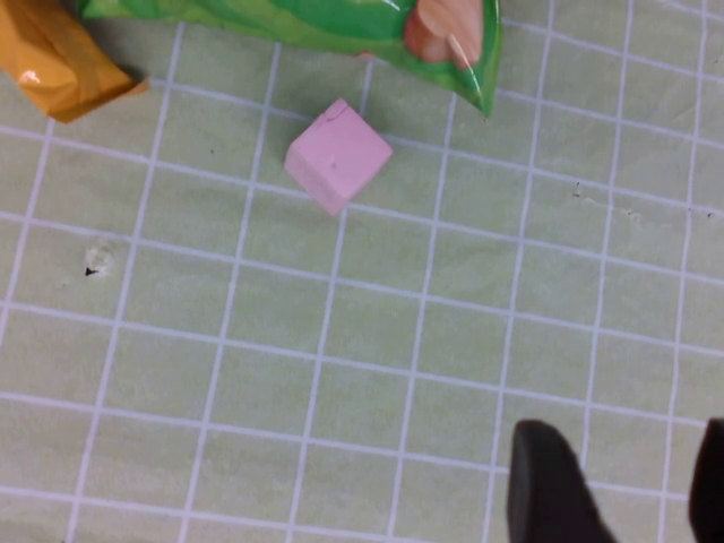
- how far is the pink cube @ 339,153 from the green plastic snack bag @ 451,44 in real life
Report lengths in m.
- 0.072 meters
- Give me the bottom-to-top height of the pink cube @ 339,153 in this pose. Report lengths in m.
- 0.035 meters
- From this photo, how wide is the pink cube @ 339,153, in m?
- 0.045 meters
